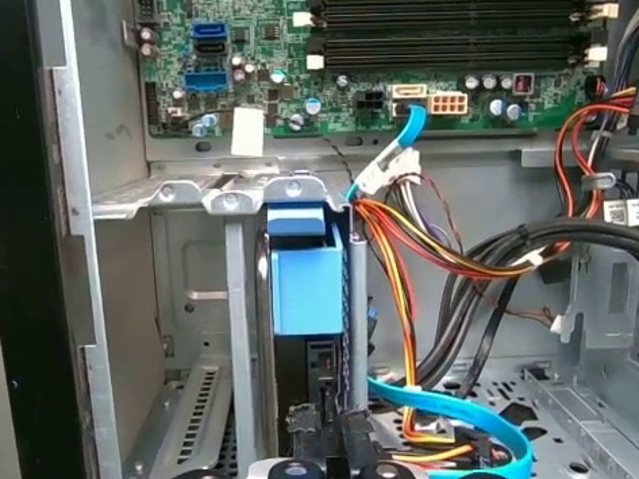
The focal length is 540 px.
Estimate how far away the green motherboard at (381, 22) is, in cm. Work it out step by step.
True size ≈ 23.7 cm
Edge pixels: (139, 22), (603, 22)
Apparent size = 603 - 139 = 464 px
Depth = focal length × true size / apparent size = 540 × 23.7 / 464 = 27.6 cm
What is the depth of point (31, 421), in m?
0.15
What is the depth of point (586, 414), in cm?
28.8
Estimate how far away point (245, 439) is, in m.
0.17
